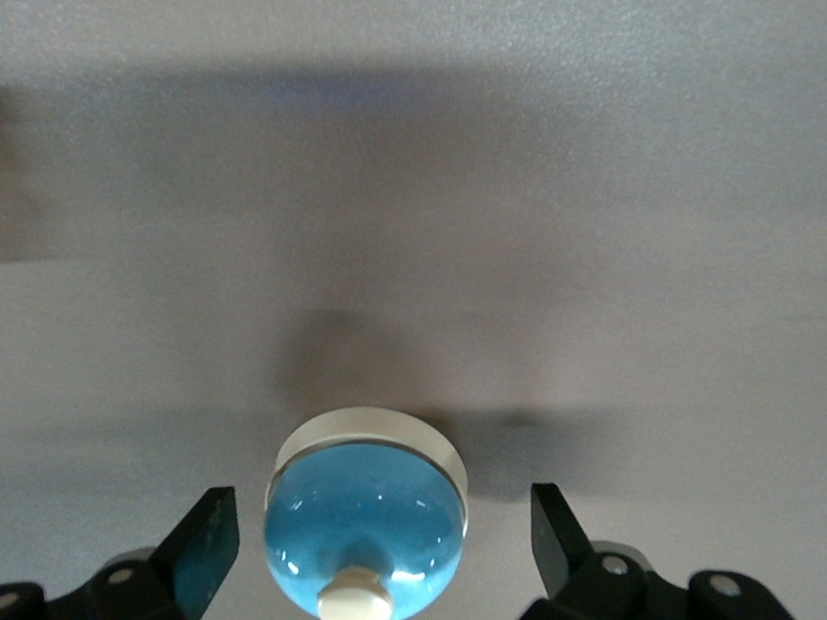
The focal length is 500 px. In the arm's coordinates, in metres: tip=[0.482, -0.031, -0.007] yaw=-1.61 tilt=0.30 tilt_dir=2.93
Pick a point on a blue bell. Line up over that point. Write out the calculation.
Blue bell: at (367, 530)
Where the gripper would land: (383, 493)
Gap right in the image ≈ 0.000 m
Gap up in the image ≈ 0.019 m, ignoring height (the point only appears below the landing spot because of the viewpoint)
Image right, in the arm's axes = (cos(yaw), sin(yaw)) = (cos(-1.61), sin(-1.61)) = (-0.039, -0.999)
Image up, in the arm's axes = (-sin(yaw), cos(yaw)) = (0.999, -0.039)
Move = gap right × image right + gap up × image up = 0.000 × (-0.039, -0.999) + 0.019 × (0.999, -0.039) = (0.019, -0.001) m
New position = tip + move = (0.482, -0.031) + (0.019, -0.001) = (0.501, -0.032) m
Distance to move = √(0.019² + (-0.001)²) = 0.019 m
Lined up before moving (within 0.02 m)? 0.019 < 0.02, so yes
